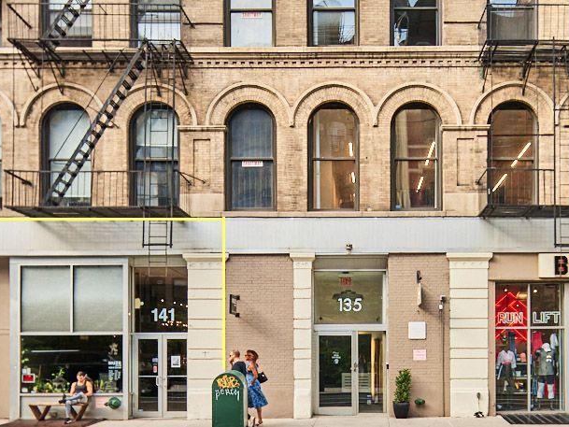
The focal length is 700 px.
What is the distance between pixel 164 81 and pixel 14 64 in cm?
345

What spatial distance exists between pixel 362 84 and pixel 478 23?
9.79 ft

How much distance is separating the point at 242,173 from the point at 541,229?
692 cm

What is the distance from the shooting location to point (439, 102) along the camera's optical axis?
51.8ft

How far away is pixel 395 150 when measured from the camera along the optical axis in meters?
16.1

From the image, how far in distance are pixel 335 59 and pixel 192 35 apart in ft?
10.9

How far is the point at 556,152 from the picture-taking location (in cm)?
1562

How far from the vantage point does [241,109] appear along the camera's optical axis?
16.4 meters

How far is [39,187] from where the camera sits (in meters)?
16.4

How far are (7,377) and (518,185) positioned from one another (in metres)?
12.5

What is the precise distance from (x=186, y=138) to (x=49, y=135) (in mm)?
3284

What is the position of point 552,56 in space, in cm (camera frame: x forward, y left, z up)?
(1523, -596, 349)

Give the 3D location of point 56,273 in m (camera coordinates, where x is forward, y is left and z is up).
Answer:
(16.19, 5.14, -1.35)

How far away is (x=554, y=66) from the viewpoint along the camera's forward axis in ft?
49.5

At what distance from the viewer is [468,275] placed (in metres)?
15.5

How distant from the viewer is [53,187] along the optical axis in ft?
48.9

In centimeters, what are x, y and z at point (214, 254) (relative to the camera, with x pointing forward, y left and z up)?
(1590, 157, -93)

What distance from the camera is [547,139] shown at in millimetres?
15671
